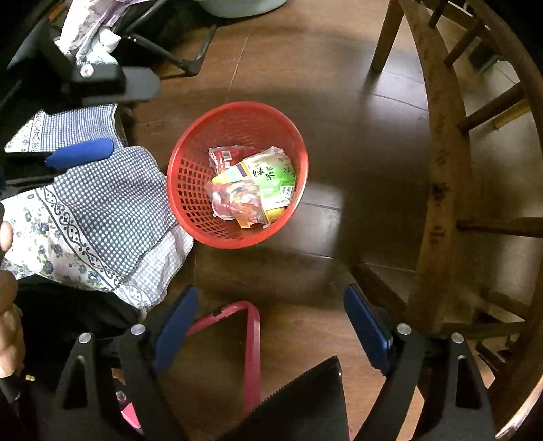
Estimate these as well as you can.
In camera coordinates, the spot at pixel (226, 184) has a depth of 30.7 centimetres.
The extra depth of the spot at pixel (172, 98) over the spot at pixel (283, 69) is 6.4 centimetres.
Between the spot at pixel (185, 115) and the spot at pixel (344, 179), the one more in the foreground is the spot at pixel (344, 179).
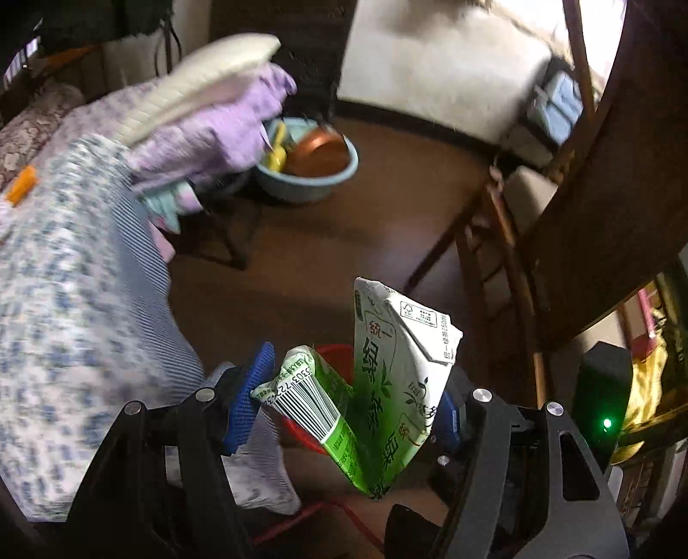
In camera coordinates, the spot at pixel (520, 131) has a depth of 112.5 centimetres.
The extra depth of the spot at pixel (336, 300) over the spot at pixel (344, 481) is 24.3 centimetres.
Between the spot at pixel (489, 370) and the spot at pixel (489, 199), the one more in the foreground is the spot at pixel (489, 370).
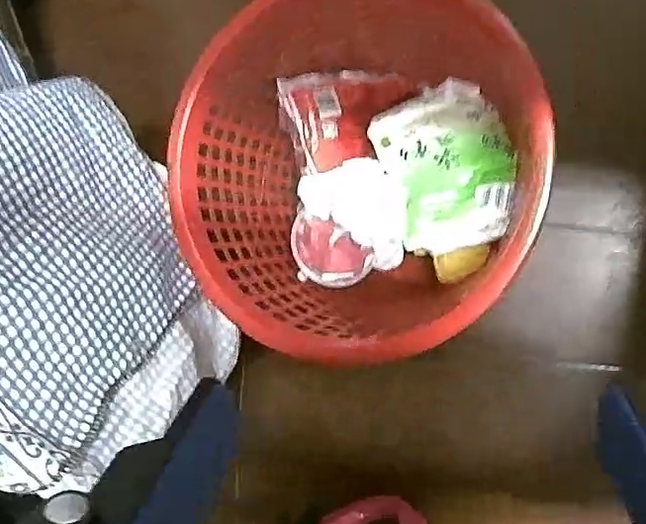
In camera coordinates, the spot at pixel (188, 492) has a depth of 9.5 centimetres.
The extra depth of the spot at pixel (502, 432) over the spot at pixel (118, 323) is 12.4 centimetres.
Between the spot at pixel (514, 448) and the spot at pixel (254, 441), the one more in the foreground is the spot at pixel (514, 448).
